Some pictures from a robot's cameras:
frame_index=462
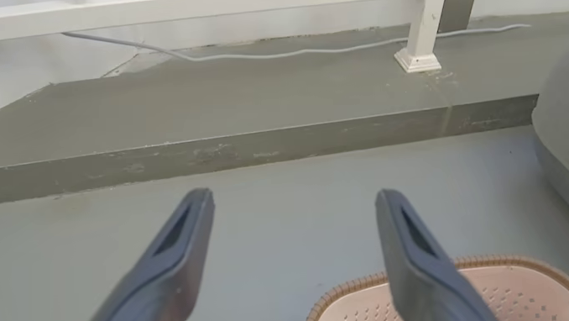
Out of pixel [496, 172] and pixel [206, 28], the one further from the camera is pixel [206, 28].
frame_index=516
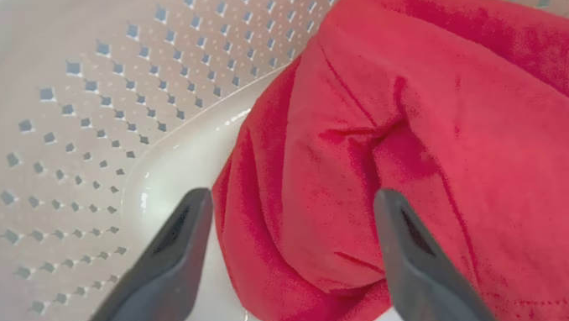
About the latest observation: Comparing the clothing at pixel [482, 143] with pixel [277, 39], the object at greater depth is pixel [277, 39].
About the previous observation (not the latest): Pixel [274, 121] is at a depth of 70.7 cm.
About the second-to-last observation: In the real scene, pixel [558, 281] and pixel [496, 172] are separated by 32.8 cm, point to point.
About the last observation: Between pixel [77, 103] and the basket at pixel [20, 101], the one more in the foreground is the basket at pixel [20, 101].
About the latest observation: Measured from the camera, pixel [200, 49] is 18.5 cm away.
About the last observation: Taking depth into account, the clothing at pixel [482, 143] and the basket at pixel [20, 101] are 14.4 cm apart.
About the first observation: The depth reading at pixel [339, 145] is 73.4 cm.
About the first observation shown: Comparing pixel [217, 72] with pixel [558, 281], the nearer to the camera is pixel [558, 281].
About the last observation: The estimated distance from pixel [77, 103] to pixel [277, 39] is 10.4 cm.
